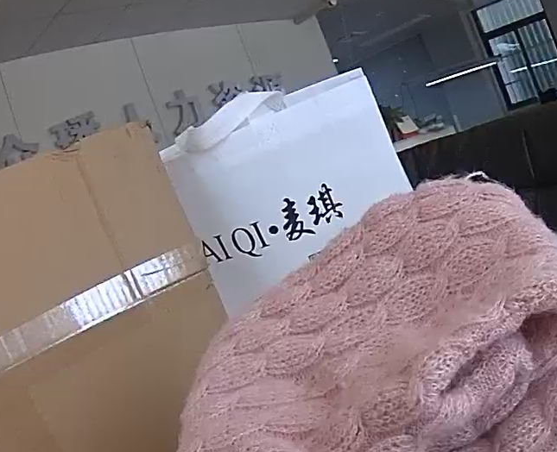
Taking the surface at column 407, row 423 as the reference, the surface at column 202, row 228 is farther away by 16.9 in.
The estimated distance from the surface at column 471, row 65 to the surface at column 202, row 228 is 222.6 in.
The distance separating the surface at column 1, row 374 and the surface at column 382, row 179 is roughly 15.1 in.
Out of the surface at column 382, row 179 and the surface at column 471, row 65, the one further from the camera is the surface at column 471, row 65.
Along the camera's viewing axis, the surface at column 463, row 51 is 227.7 in out.
